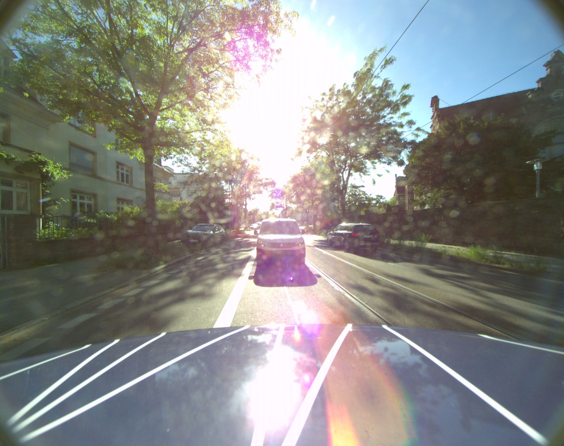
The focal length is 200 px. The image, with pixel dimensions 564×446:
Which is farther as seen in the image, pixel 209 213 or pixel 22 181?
pixel 209 213

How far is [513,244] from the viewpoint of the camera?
28.0 ft

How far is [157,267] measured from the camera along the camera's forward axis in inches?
292

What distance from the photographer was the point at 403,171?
19.1m

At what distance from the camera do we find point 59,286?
5300 millimetres

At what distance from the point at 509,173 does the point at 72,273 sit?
23.5 m

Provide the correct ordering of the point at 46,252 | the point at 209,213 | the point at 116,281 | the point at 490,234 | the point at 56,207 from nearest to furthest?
the point at 116,281, the point at 46,252, the point at 490,234, the point at 56,207, the point at 209,213

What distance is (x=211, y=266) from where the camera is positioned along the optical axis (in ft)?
27.1

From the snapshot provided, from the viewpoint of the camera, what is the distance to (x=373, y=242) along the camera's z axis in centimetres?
971

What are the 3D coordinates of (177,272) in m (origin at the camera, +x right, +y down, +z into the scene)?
(-3.92, 1.73, 7.33)

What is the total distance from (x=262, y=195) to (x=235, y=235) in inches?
858

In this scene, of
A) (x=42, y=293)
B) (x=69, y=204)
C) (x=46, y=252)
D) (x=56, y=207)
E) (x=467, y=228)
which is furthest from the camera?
(x=69, y=204)

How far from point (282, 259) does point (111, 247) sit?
378 inches

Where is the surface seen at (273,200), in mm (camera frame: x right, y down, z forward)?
(-3690, -9912, 78493)

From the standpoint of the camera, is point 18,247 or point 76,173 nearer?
point 18,247

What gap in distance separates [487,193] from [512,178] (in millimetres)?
1423

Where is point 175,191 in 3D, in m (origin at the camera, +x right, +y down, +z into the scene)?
(-23.11, -7.15, 42.31)

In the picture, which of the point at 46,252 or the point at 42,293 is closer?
the point at 42,293

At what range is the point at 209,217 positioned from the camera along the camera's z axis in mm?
29735

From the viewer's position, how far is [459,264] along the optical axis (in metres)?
7.56

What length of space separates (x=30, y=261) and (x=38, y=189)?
622 centimetres

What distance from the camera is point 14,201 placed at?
37.4 ft

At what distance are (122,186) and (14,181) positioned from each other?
877cm
